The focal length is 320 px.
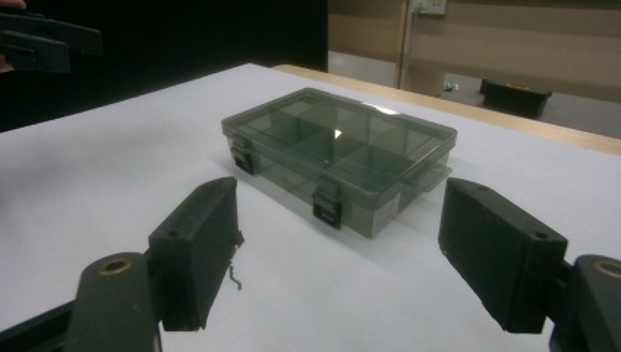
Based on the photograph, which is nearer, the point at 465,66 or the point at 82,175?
the point at 82,175

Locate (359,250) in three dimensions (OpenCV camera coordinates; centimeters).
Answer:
(3.8, 5.5, 24.2)

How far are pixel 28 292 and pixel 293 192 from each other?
20.8cm

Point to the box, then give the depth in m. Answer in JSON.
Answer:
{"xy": [340, 147], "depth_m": 0.320}

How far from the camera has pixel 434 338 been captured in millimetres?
186

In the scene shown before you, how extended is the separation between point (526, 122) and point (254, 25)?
903mm

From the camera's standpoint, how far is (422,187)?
9.62 inches

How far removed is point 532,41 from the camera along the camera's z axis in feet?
4.393

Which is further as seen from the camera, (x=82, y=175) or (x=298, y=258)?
(x=82, y=175)

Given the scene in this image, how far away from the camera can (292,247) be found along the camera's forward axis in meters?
0.248

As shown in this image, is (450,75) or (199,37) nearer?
(199,37)

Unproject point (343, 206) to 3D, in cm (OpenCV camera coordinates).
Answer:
(2.6, 2.2, 24.5)

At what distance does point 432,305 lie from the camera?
20.2 centimetres

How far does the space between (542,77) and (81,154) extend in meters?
1.688

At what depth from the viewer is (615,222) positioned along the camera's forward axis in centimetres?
25.2

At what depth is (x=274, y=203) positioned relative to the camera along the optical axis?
0.292 m

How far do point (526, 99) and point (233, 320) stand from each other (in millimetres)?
2239

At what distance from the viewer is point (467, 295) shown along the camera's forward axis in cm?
20.7
